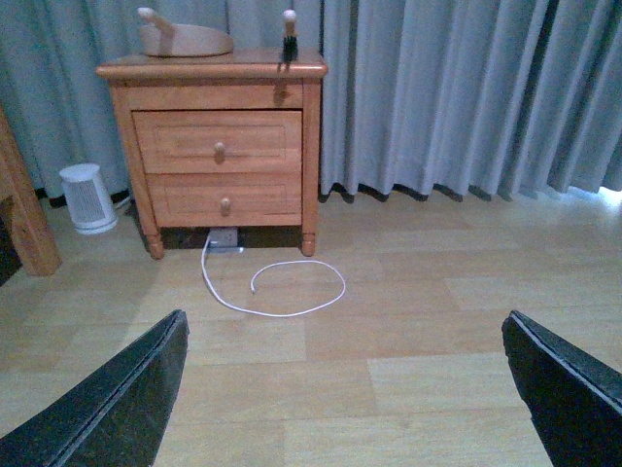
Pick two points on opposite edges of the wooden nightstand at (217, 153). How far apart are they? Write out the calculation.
Real size: about 45.7 cm
Endpoints: (125, 155), (317, 151)
Size in pixels = sqrt((317 - 125)^2 + (155 - 151)^2) = 192 px
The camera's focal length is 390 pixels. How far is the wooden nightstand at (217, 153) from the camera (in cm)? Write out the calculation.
Distance = focal length * real size / size in pixels = 390 * 45.7 / 192 = 92.8 cm
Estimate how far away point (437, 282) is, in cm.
100.0
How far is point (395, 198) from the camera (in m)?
1.41
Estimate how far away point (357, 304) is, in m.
0.93
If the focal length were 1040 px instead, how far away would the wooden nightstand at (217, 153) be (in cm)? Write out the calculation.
Distance = focal length * real size / size in pixels = 1040 * 45.7 / 192 = 247.5 cm
